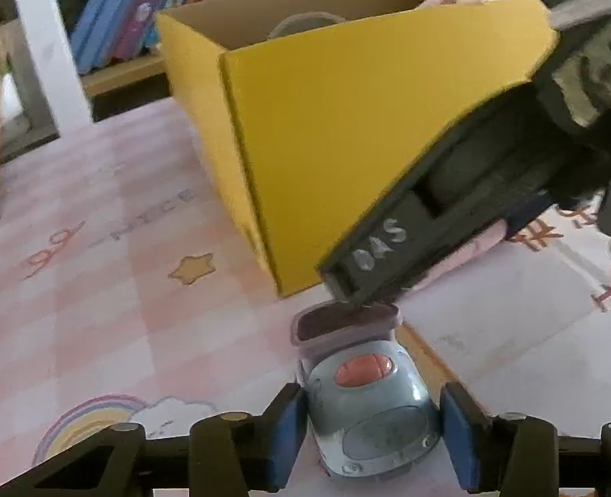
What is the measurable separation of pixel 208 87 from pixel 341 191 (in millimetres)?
74

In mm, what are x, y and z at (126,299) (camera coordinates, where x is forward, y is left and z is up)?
(260, 97, -26)

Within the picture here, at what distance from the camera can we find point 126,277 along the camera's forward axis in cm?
27.6

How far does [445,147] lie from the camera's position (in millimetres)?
108

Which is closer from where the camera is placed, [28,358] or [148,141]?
[28,358]

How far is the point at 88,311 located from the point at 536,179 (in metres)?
0.235

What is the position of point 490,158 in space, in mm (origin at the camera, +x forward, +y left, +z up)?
(102, -39, 20)

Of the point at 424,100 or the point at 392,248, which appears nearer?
the point at 392,248

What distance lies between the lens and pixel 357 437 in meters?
0.126

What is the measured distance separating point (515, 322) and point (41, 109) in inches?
22.85

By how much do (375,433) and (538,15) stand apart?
0.205 metres

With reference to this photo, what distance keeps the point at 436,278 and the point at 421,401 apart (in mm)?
108

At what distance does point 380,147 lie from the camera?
0.215 metres

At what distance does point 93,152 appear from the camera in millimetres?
451

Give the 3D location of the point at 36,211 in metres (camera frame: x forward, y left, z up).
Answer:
(0.373, 0.222, 0.032)

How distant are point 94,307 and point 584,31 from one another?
0.258 meters

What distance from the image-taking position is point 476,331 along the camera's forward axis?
0.200m

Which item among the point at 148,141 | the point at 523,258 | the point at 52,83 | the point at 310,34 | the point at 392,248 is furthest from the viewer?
the point at 52,83

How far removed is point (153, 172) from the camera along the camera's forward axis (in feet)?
1.252

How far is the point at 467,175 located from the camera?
107mm

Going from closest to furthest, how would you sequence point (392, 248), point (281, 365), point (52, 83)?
1. point (392, 248)
2. point (281, 365)
3. point (52, 83)

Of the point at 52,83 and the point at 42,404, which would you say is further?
the point at 52,83

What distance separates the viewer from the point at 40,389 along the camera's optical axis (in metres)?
0.216
